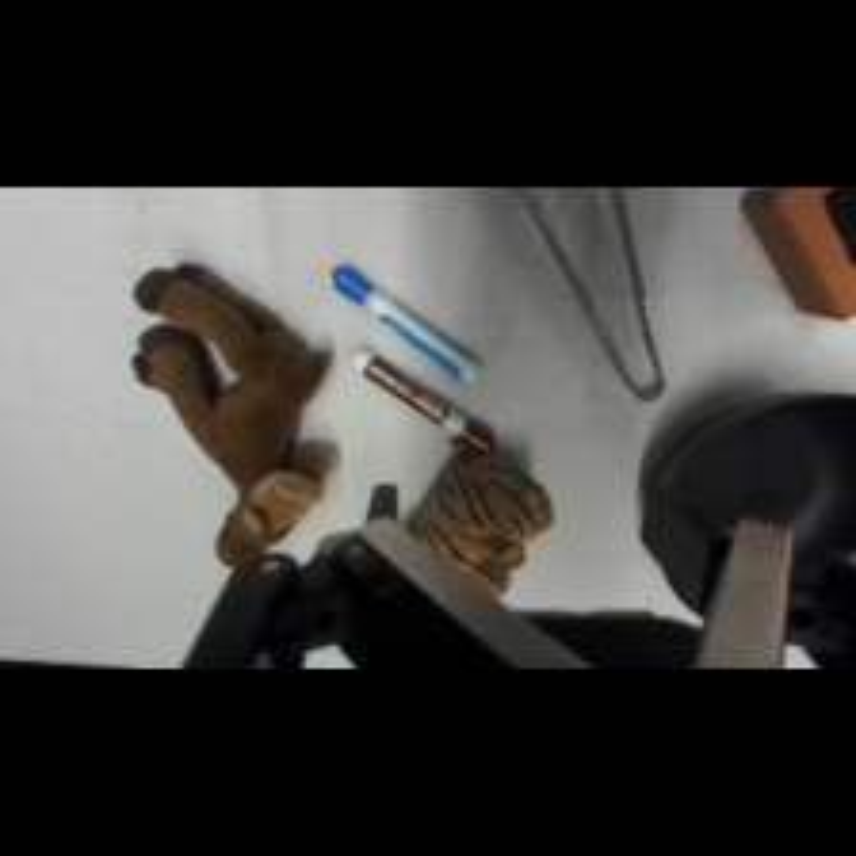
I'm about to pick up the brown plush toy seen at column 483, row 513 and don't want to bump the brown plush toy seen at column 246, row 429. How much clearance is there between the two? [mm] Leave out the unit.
71
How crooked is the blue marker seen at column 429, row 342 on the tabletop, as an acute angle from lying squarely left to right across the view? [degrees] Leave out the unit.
35
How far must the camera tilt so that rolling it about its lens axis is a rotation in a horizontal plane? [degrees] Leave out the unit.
21
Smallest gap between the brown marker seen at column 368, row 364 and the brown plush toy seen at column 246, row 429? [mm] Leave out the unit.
18
